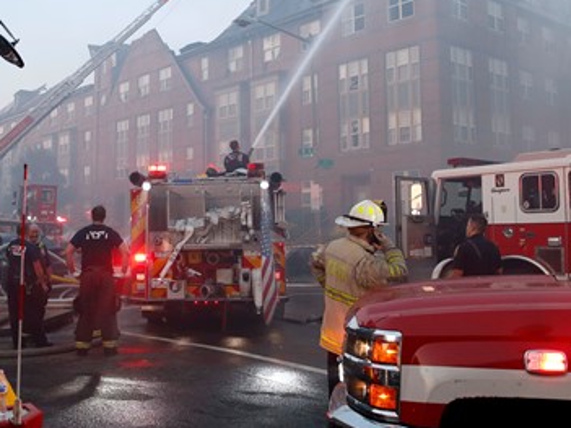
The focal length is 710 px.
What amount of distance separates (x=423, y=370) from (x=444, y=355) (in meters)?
0.10

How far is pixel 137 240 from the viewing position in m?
11.4

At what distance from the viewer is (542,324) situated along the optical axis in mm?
2776

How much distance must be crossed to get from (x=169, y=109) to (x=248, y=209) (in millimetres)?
38470

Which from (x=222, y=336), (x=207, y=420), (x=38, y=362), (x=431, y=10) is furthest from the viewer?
(x=431, y=10)

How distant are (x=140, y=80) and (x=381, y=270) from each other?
4854 centimetres

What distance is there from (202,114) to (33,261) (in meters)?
37.3

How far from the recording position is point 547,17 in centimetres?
3900

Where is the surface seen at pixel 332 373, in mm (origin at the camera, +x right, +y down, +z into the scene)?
(347, 1202, 5506)

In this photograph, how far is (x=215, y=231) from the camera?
11.5 m

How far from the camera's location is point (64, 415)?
230 inches

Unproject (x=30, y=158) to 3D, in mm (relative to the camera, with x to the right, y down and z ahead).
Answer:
(-22632, -4875, 61006)

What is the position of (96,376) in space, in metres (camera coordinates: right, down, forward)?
(-2.00, 1.72, 7.45)

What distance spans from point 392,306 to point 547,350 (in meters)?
0.65

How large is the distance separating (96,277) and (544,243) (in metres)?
6.56

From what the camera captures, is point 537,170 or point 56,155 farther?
point 56,155

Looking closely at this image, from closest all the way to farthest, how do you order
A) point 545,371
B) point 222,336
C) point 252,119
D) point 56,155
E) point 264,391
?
point 545,371, point 264,391, point 222,336, point 252,119, point 56,155

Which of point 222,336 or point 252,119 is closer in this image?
point 222,336

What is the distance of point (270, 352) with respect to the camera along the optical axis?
9.20m

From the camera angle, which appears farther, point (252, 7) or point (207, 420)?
point (252, 7)

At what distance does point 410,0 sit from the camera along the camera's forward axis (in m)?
35.3

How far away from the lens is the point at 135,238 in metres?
11.4

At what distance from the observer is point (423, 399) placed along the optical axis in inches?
111
